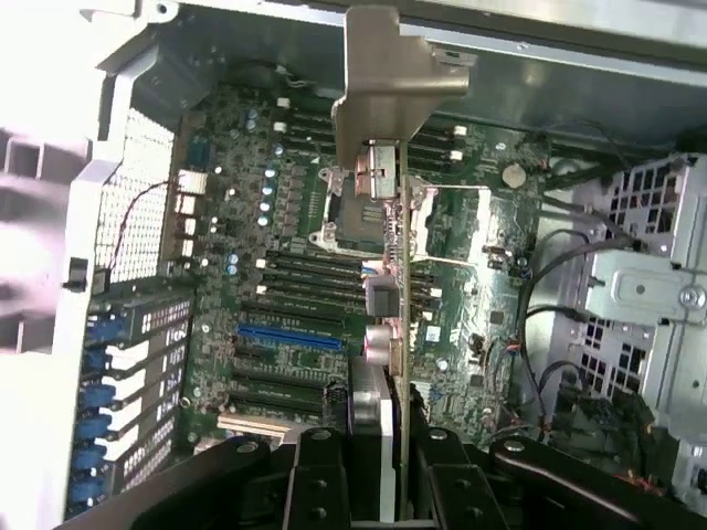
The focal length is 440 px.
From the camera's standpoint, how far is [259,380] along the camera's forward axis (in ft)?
1.24

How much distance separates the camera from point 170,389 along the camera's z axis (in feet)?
1.18

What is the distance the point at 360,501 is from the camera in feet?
0.37

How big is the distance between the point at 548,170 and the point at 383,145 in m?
0.30

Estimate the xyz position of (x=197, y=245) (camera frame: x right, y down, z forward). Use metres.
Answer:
(-0.134, -0.021, 0.374)

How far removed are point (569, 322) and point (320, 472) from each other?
0.36m

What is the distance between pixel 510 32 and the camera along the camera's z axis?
0.22m

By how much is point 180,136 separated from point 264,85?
8.0cm

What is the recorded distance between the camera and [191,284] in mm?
379

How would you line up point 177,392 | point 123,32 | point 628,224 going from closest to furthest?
point 123,32
point 628,224
point 177,392

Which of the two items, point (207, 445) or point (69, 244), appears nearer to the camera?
point (69, 244)

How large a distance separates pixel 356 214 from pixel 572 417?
22.8 centimetres

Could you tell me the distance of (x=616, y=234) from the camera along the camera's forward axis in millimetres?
361

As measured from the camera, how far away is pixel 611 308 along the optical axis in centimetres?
29.8

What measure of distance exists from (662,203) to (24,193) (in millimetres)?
529

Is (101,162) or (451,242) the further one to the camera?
(451,242)

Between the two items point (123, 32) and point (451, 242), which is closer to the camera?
point (123, 32)

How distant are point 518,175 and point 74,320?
13.29 inches

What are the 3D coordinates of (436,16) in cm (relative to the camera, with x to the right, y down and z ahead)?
(4.3, -13.1, 22.1)

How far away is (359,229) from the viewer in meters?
0.37

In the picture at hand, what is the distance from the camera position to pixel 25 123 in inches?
15.37

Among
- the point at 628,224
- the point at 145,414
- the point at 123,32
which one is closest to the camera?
the point at 123,32

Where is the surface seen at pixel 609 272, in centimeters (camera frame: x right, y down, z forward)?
(17.6, 0.1, 29.6)
